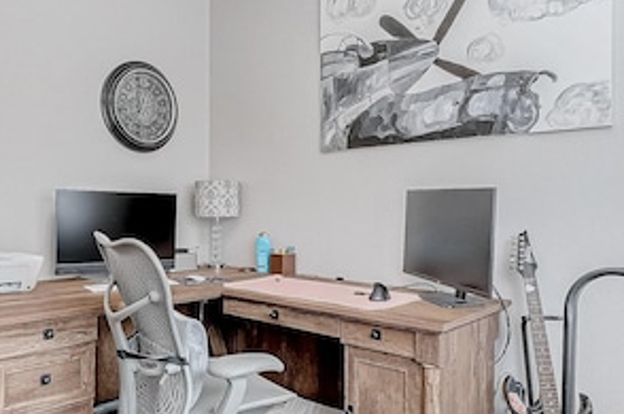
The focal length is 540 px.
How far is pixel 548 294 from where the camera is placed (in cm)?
221

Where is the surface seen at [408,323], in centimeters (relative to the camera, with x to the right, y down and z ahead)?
(30, 39, 187)

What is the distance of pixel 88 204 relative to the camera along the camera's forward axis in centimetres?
250

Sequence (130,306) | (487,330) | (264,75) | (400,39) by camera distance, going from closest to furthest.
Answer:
(130,306) < (487,330) < (400,39) < (264,75)

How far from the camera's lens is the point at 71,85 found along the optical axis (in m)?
2.66

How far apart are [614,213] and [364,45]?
4.24 feet

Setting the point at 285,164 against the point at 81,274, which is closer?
the point at 81,274

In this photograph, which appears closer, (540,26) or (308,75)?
(540,26)

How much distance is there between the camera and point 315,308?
2097 mm

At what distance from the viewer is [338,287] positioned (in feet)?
8.24

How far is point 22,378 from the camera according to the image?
5.65ft

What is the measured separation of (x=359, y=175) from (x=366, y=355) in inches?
39.2

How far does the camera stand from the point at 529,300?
82.4 inches

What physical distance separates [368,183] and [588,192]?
0.93 m

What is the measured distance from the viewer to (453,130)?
2433mm

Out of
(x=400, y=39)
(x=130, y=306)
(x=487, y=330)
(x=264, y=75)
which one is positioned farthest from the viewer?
(x=264, y=75)

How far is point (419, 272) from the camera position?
232 cm

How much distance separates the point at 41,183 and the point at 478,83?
2079mm

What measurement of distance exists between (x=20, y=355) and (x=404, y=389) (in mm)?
1332

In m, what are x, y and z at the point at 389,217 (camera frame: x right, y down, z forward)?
(0.34, 0.05, 2.64)

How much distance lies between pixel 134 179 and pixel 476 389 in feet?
6.66

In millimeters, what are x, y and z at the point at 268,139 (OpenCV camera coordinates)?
(-276, -394, 3093)

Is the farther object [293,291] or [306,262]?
[306,262]
